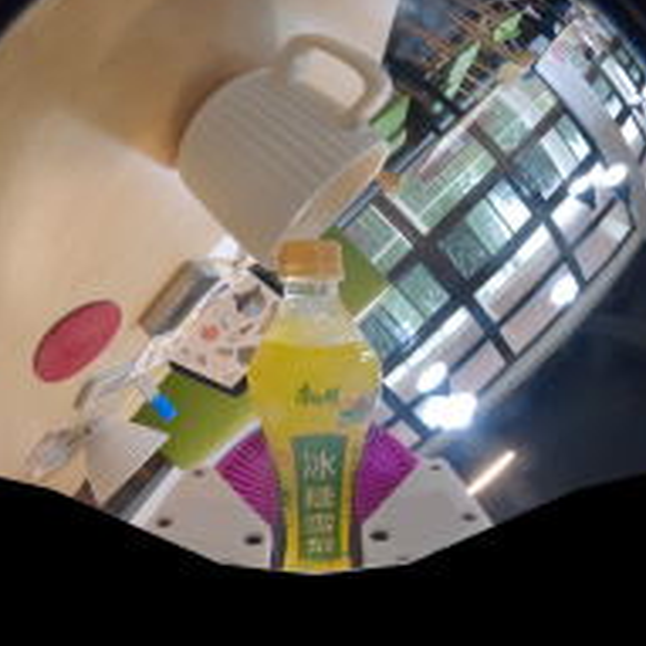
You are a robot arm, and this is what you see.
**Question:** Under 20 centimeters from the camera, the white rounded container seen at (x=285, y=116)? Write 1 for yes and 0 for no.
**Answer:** 1

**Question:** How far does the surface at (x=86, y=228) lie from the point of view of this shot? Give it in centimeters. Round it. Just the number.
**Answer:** 10

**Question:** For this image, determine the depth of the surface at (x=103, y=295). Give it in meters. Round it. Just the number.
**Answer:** 0.16

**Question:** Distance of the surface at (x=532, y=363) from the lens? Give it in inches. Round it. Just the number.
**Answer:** 104

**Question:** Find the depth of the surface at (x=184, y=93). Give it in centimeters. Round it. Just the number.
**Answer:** 9

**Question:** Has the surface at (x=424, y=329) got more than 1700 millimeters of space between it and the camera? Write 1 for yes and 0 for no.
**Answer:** 1

